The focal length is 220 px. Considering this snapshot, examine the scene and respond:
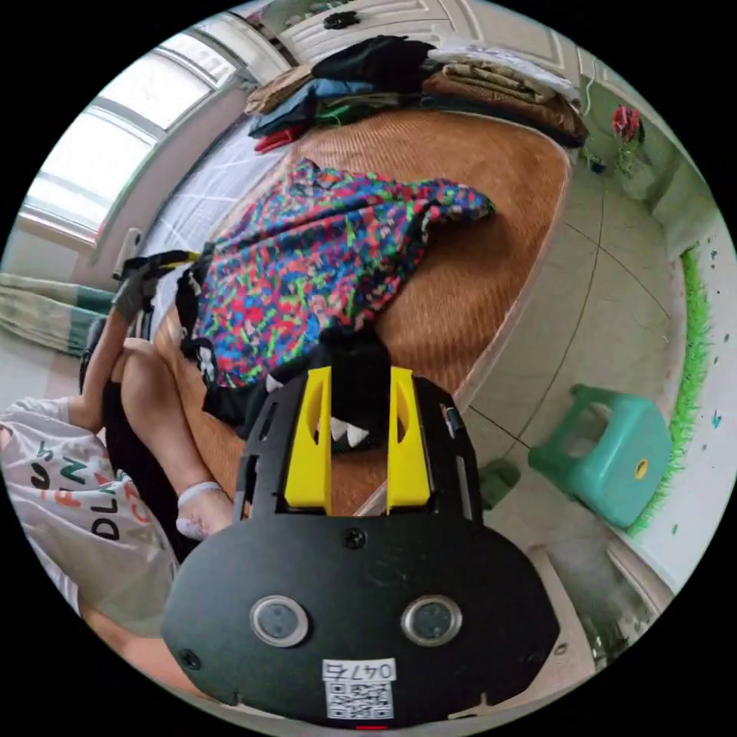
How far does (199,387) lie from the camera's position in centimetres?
40.7

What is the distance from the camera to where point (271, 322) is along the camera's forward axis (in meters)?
0.348

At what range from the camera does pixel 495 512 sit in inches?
28.91

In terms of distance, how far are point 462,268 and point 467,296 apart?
45mm

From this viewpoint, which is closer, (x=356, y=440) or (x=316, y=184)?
(x=356, y=440)

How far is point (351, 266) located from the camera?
0.307 m

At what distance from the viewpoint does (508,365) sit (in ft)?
2.592

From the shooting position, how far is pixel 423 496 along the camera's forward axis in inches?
2.40

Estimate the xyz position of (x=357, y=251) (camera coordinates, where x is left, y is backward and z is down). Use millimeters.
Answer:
(21, -308, -192)

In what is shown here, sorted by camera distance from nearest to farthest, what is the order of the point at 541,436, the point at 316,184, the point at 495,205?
the point at 495,205 < the point at 316,184 < the point at 541,436

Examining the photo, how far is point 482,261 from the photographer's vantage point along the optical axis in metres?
0.260

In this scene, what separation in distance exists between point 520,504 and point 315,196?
127.1cm

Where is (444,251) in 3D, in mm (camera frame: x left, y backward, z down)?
(-108, -277, -179)

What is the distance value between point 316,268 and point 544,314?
0.960 m

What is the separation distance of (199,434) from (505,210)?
0.752m

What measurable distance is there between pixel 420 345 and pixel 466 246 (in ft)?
0.556

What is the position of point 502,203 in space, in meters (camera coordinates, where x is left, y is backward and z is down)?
(-0.226, -0.259, -0.292)

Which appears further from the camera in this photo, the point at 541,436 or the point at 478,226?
the point at 541,436

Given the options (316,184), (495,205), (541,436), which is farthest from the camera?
(541,436)

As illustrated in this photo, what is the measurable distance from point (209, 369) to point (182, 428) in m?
0.195

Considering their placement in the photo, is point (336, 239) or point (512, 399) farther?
point (512, 399)

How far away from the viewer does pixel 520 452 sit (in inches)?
29.20

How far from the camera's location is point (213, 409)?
0.352 m
